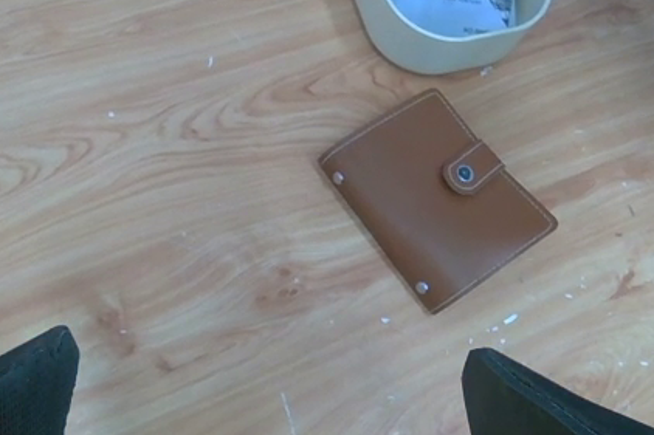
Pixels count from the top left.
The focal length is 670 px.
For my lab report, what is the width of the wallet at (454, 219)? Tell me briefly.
Looks like 80 millimeters.

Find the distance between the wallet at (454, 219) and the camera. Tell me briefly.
Estimated at 349 millimeters.

